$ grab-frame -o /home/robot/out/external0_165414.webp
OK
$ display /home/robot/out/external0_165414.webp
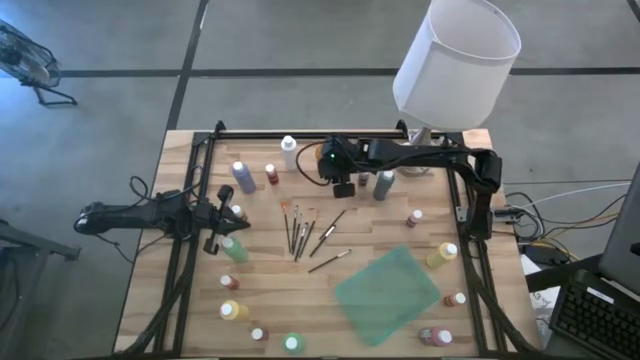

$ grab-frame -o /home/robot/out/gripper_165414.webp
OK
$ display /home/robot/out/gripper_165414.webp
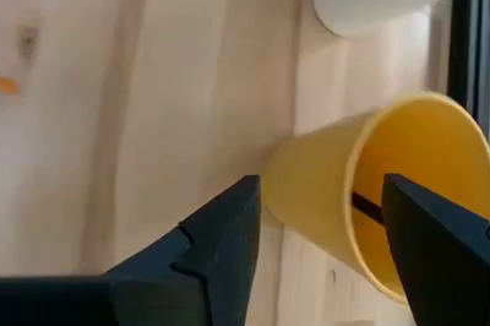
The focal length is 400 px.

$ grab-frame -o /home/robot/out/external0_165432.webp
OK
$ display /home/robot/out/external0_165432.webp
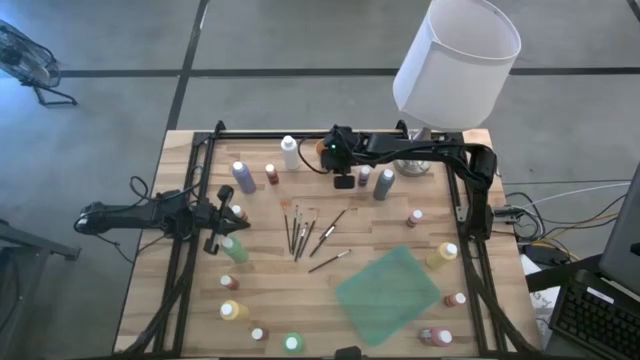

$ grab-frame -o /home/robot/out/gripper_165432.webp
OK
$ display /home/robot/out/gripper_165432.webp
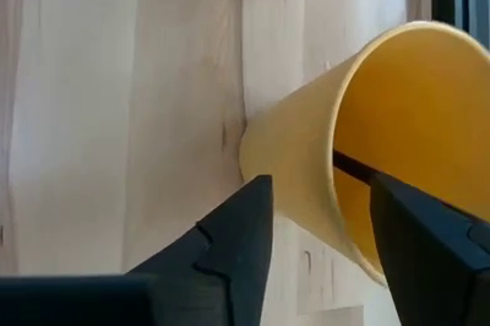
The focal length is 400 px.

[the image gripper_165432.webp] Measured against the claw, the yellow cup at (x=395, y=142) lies right.
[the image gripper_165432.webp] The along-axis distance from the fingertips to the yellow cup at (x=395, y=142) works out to 2.5in.
